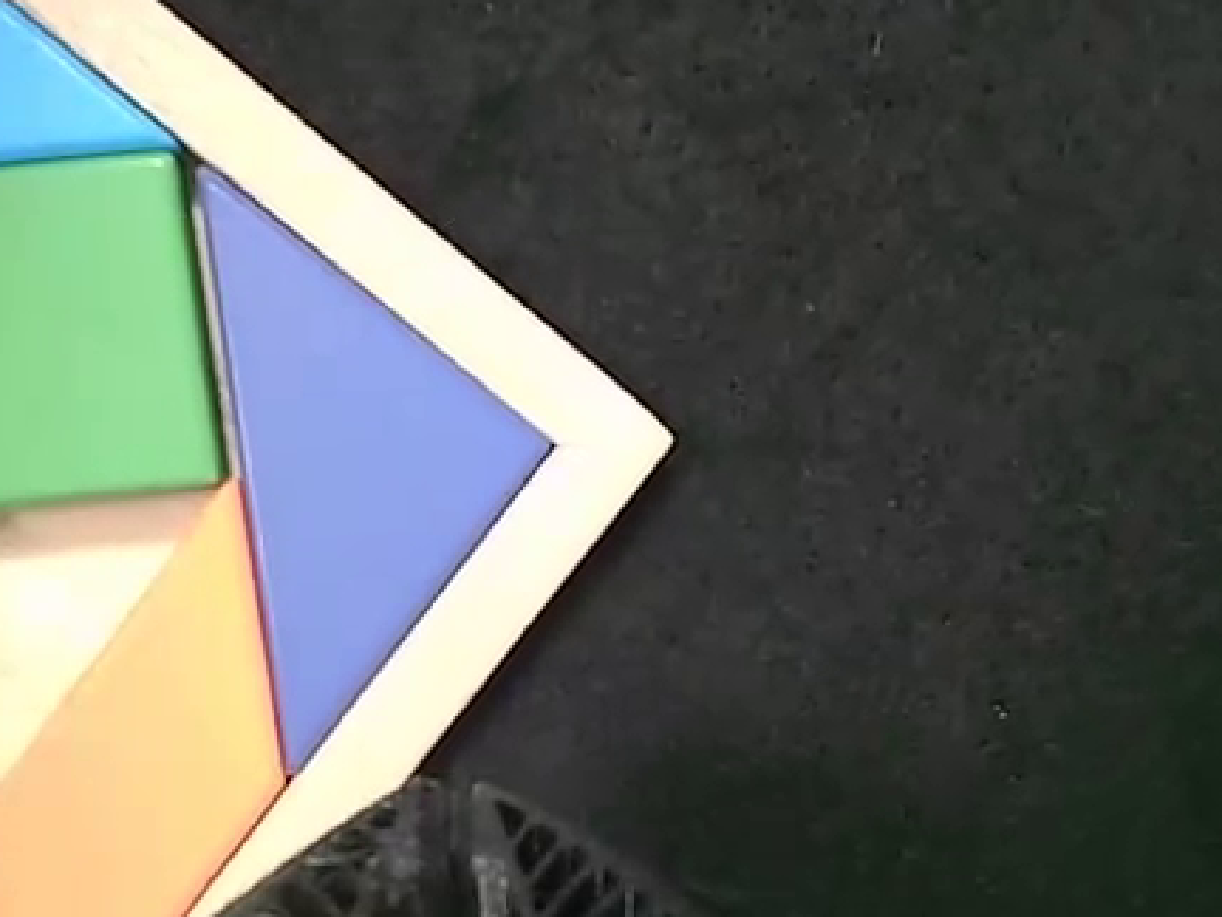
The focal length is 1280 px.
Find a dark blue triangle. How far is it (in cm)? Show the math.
Pixel: (346, 471)
Opposite edges: (243, 474), (537, 430)
Size in pixels = √((537 − 243)² + (474 − 430)²) = 297 px
Actual size ≈ 3.4 cm
Distance from the camera = focal length × actual size / size in pixels = 1280 × 3.4 / 297 = 14.7 cm
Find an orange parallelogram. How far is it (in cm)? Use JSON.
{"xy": [131, 802], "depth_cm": 15.0}
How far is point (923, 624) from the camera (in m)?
0.157
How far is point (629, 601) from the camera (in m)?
0.154
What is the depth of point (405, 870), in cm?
11.7
